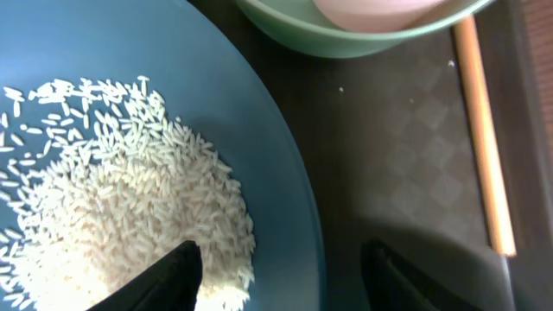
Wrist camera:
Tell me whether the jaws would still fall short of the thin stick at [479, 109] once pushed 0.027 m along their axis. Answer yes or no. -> yes
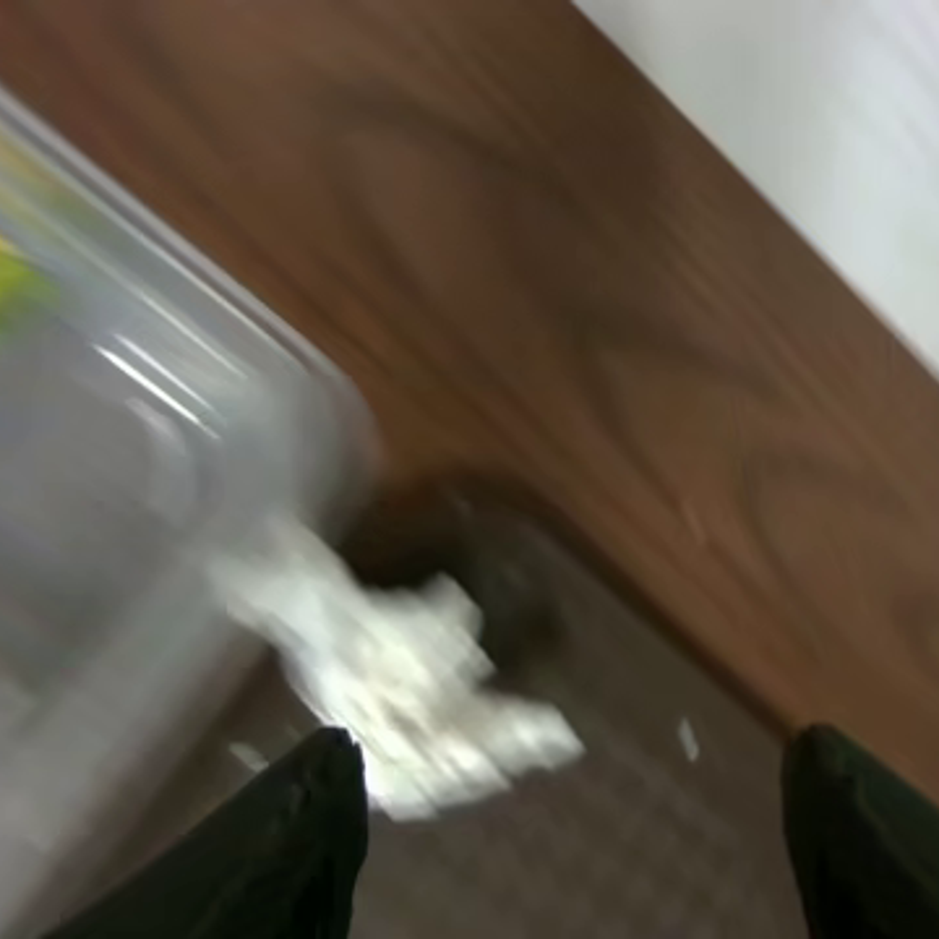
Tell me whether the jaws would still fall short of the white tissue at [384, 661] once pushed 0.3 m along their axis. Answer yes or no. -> no
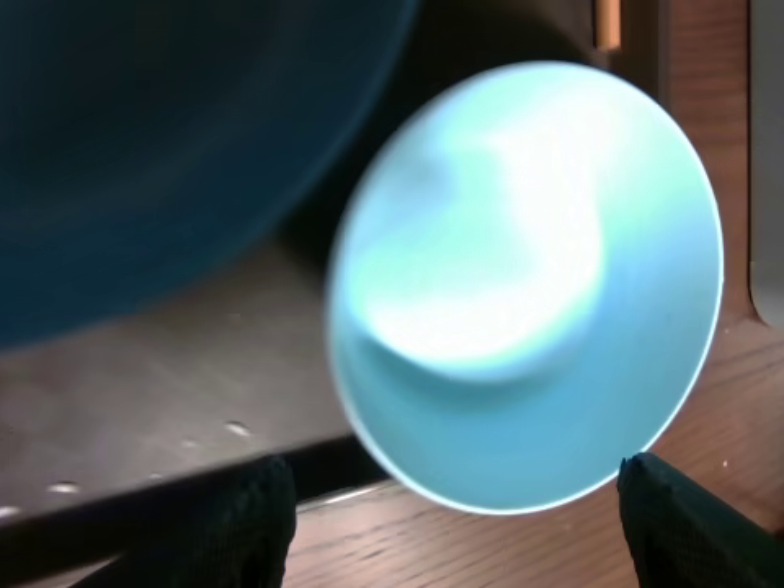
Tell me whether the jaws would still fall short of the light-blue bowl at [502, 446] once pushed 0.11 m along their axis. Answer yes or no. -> no
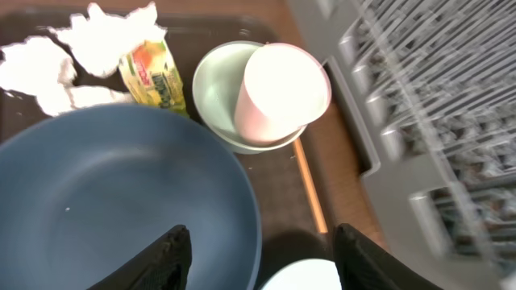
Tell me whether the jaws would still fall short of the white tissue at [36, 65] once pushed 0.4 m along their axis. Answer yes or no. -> no
